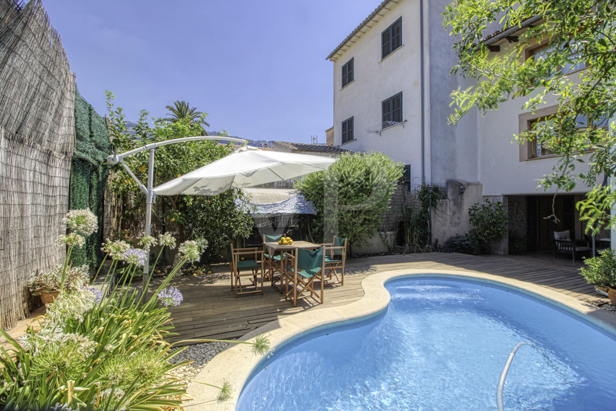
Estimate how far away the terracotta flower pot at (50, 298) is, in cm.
478.9
